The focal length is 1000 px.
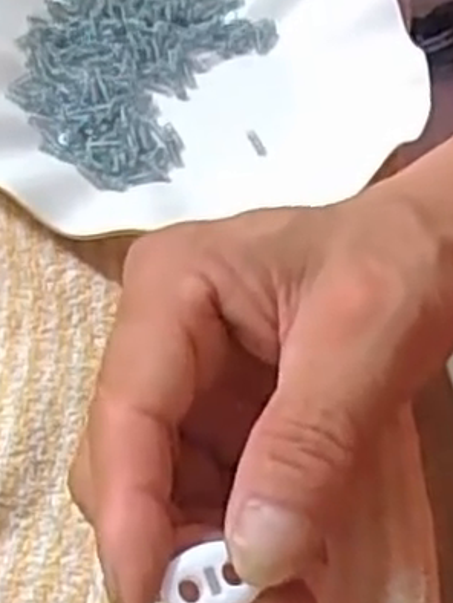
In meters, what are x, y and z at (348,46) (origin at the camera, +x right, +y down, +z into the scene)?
(0.047, -0.100, 0.391)

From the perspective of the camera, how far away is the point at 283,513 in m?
0.215

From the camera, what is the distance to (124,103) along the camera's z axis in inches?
14.82

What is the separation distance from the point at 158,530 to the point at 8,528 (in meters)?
0.085

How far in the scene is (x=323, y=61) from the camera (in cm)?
39.1

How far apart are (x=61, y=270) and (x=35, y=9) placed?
0.444 ft

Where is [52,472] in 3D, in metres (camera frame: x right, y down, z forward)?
(-0.051, 0.050, 0.293)

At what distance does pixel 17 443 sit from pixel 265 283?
0.334 feet

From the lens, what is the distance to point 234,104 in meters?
0.382

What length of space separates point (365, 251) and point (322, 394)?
1.50 inches

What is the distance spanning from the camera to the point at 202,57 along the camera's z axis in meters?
0.399

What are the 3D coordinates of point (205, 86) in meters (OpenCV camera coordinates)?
(-0.008, -0.085, 0.389)

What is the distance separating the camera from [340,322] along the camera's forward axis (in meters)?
0.225

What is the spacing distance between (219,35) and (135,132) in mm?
66

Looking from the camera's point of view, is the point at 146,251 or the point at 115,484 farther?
the point at 146,251

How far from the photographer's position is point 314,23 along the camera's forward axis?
1.323 feet

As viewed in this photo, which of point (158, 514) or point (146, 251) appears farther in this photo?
point (146, 251)

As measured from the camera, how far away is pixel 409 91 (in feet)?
1.207

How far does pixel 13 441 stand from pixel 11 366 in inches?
1.13

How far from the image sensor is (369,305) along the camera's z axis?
8.88 inches
